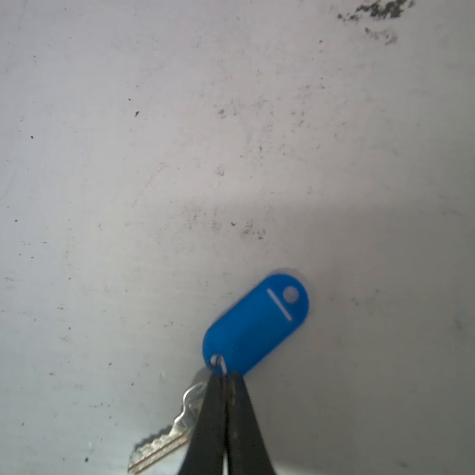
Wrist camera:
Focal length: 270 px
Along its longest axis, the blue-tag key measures 5.0 cm.
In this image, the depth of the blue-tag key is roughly 10.9 cm.
